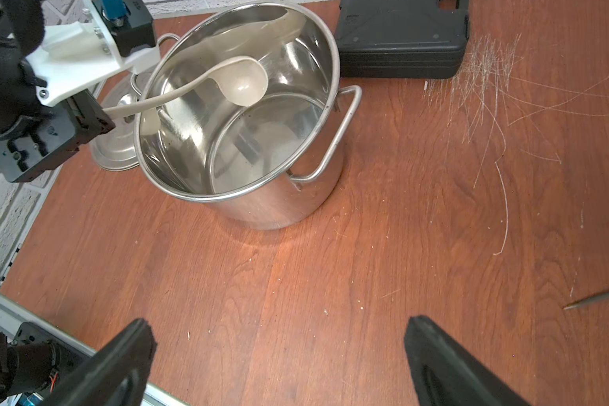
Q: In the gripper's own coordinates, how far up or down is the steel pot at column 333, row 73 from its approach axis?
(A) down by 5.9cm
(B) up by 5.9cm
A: (B) up by 5.9cm
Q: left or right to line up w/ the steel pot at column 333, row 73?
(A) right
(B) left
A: (A) right
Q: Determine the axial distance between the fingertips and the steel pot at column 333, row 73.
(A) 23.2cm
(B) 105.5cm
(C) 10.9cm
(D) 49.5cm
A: (A) 23.2cm
